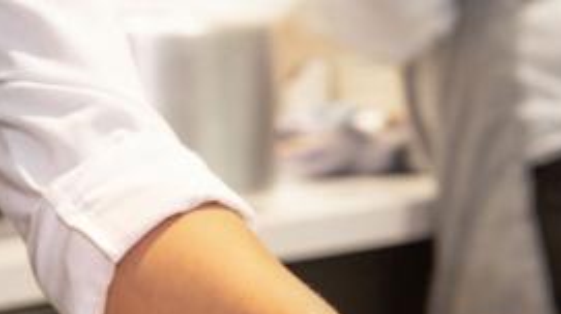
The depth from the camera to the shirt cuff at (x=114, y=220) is 211.8 cm.
